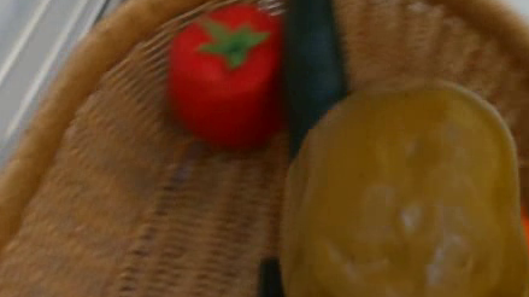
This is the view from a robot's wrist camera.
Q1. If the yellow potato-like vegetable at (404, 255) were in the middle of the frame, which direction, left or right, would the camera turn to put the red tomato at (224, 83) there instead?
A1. left

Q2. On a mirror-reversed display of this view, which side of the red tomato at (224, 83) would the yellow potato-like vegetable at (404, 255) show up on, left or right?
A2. left

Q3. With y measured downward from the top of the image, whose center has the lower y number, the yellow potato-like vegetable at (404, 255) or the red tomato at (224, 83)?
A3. the red tomato

